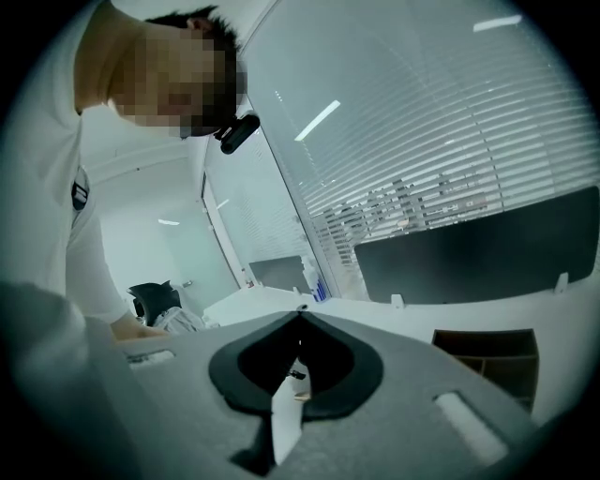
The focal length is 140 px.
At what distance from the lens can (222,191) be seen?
118.8cm

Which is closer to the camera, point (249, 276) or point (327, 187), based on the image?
point (327, 187)

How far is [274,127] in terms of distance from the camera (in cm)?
54.4

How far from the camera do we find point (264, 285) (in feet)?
3.823

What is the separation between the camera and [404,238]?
0.345 metres

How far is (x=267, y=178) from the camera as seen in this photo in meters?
0.687

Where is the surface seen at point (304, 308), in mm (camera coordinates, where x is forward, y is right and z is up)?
(659, 15, -342)

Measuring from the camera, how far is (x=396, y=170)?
32.0 centimetres

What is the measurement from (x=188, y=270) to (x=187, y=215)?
909 mm

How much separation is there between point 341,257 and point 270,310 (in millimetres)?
533

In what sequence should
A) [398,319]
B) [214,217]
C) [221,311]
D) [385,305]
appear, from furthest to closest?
1. [214,217]
2. [221,311]
3. [385,305]
4. [398,319]

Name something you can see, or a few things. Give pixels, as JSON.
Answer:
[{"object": "container", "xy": [497, 361]}]

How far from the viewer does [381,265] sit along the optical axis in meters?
0.419

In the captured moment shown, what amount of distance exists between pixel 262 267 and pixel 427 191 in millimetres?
1053

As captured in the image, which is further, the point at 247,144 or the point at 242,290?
the point at 242,290

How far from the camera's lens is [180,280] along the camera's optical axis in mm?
1801

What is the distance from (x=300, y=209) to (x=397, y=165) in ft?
1.312

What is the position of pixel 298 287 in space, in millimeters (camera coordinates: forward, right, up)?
(805, -15, -279)
